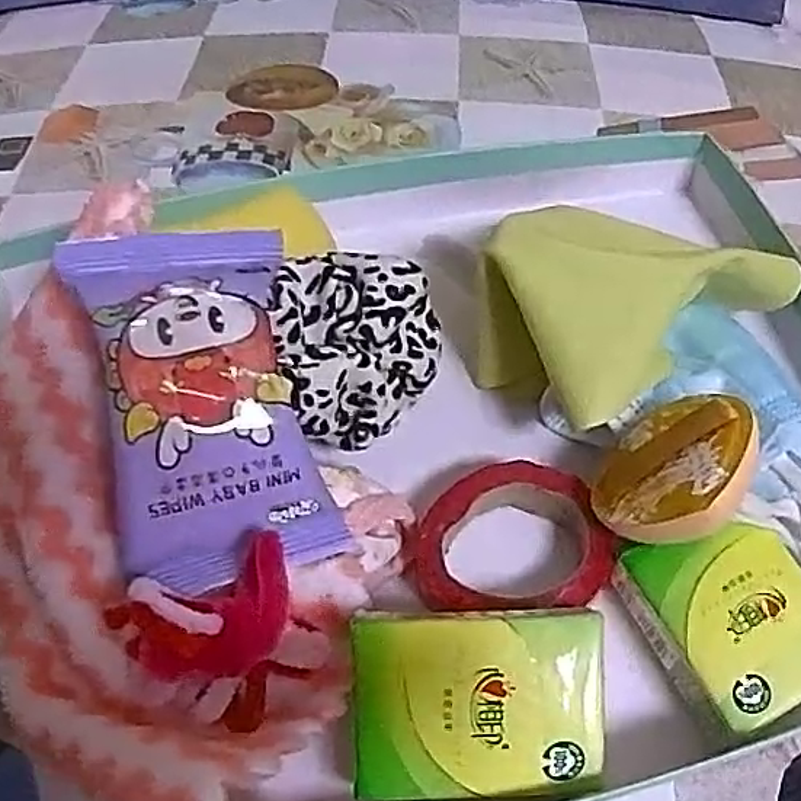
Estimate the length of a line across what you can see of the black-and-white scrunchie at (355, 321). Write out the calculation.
Actual size ≈ 5.6 cm
Opposite edges: (344, 253), (375, 439)
Size in the image = √((375 - 344)² + (439 - 253)²) = 189 px
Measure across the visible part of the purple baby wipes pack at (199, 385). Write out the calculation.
Actual size ≈ 9.2 cm
Opposite edges: (164, 234), (241, 567)
Size in the image = √((241 - 164)² + (567 - 234)²) = 342 px
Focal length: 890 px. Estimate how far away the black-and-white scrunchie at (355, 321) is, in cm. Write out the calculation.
Depth = focal length · actual size / size in the image = 890 · 5.6 / 189 = 26.4 cm
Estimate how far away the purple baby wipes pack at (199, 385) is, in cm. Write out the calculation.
Depth = focal length · actual size / size in the image = 890 · 9.2 / 342 = 23.9 cm
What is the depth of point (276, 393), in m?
0.222
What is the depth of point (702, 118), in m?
0.379
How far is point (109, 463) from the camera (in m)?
0.231
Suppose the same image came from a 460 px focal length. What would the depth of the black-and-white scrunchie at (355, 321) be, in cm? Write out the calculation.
Depth = focal length · actual size / size in the image = 460 · 5.6 / 189 = 13.6 cm
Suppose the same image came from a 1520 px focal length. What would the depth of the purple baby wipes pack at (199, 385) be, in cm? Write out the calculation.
Depth = focal length · actual size / size in the image = 1520 · 9.2 / 342 = 40.9 cm
